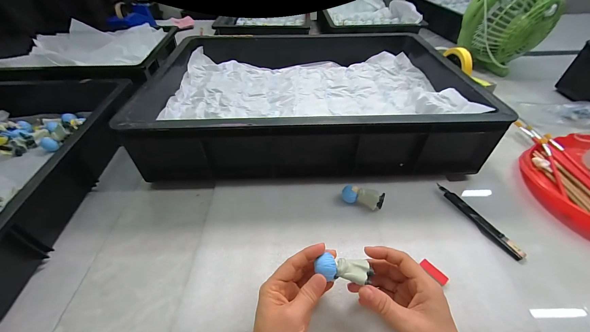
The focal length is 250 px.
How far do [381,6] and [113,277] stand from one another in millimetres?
1220

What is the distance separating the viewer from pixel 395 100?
1.708 feet

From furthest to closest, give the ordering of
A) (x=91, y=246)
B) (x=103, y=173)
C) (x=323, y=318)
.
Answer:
1. (x=103, y=173)
2. (x=91, y=246)
3. (x=323, y=318)

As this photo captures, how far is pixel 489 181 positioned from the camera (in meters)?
0.450

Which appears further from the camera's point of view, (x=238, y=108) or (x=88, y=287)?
(x=238, y=108)

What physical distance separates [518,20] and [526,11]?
0.025 meters

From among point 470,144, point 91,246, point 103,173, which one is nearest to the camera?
point 91,246

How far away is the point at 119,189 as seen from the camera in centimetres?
43.4

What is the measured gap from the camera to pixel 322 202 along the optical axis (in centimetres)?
40.4

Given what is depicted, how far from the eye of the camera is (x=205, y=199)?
41.4 centimetres

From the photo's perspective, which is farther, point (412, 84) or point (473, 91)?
point (412, 84)

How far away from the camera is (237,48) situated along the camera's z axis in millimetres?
654

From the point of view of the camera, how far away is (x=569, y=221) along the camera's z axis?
0.378m

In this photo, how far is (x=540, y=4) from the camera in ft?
1.937

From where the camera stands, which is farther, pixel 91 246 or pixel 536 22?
pixel 536 22

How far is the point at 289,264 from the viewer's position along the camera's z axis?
27.3 centimetres

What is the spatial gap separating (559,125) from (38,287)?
3.220 feet

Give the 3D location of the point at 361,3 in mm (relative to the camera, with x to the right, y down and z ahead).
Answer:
(284, -695, 1072)

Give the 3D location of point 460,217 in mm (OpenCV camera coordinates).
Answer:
(250, 77, 379)

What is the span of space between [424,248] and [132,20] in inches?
40.48

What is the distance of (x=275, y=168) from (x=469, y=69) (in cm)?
47.8

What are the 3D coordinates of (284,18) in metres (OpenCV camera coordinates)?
(-0.041, -0.589, 1.002)

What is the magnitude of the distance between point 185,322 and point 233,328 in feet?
0.188
